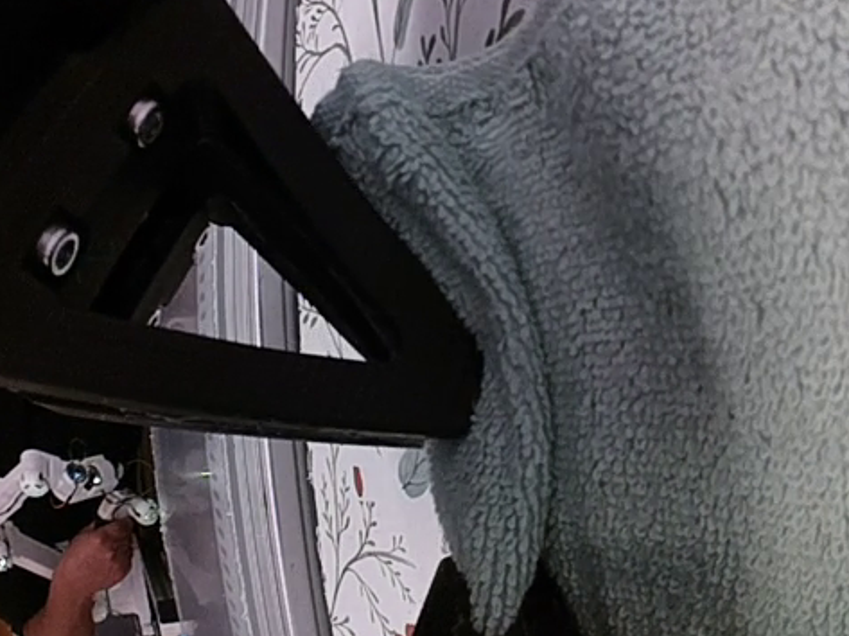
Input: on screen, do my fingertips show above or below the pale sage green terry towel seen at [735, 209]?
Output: Below.
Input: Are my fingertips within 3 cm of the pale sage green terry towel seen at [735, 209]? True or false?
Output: False.
